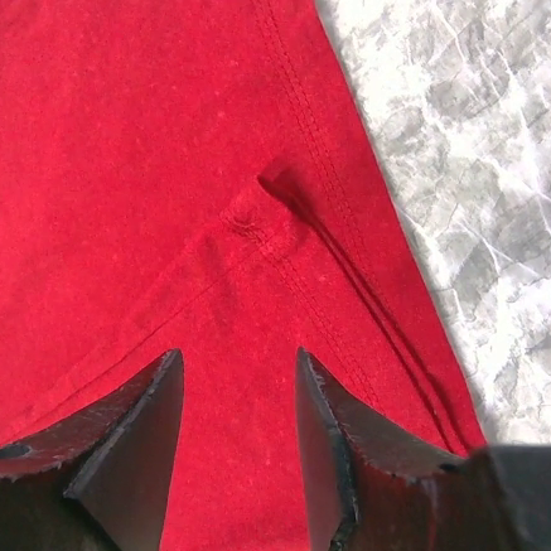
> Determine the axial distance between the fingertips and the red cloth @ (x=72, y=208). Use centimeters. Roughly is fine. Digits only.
13
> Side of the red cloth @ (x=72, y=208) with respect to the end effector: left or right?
left
